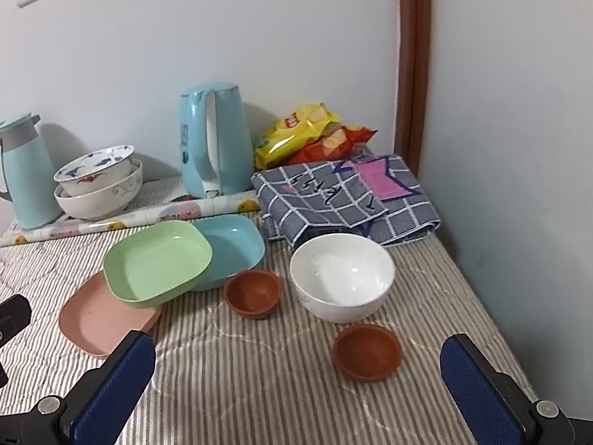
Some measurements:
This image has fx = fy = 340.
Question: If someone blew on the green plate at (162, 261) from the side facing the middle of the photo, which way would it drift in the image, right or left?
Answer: left

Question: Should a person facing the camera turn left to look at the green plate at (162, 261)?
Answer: no

